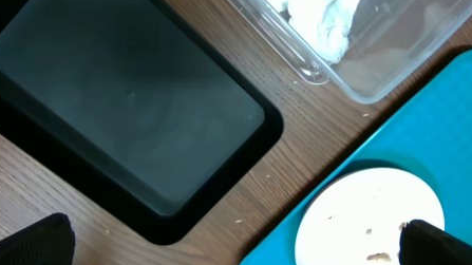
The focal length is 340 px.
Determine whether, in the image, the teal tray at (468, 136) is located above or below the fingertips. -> above
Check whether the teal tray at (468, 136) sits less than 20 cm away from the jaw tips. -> no
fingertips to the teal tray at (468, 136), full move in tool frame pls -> 27.9 cm to the right / 13.7 cm down / 29.1 cm forward
